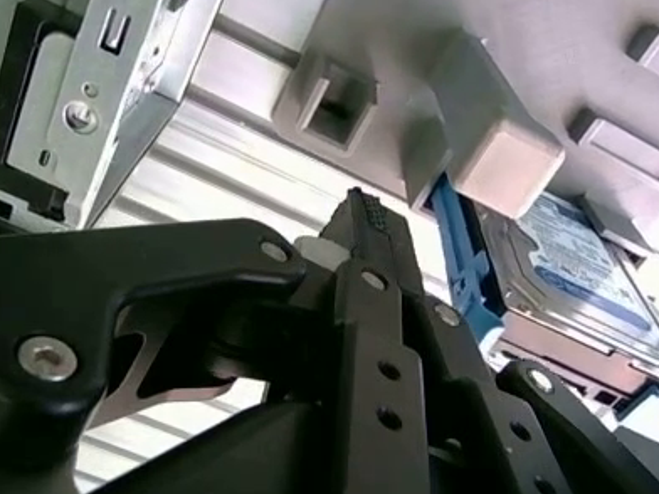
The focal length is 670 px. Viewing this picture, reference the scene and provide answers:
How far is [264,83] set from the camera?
35.2cm

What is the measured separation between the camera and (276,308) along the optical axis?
0.357 feet

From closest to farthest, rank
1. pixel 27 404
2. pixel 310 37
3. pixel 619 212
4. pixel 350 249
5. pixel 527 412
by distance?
pixel 27 404
pixel 527 412
pixel 350 249
pixel 310 37
pixel 619 212

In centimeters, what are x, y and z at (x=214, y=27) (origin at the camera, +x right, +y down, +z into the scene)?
(-5.8, -11.0, 33.8)

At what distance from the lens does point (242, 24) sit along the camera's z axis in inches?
13.30

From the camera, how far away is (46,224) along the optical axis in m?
0.205

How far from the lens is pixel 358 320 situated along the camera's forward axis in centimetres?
10.4

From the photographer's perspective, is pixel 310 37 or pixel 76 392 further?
pixel 310 37

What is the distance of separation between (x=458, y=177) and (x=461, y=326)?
10.5 centimetres

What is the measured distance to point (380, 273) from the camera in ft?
0.404

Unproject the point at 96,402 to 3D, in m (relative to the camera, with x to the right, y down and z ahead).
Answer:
(-0.026, 0.017, 0.073)

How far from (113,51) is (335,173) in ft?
0.685

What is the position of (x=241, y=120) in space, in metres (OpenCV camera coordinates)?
(-0.048, -0.068, 0.362)

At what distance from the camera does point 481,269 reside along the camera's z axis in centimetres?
24.8

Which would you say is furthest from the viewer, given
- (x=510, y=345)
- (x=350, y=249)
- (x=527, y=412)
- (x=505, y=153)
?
(x=510, y=345)

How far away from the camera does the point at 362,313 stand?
0.107 m

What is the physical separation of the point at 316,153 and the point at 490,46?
0.346 ft

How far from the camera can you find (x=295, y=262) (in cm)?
11.4

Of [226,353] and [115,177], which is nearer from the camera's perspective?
[226,353]

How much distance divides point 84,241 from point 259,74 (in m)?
0.271

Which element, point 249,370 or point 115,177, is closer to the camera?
point 249,370

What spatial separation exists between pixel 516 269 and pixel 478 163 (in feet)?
0.188

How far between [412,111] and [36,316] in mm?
296
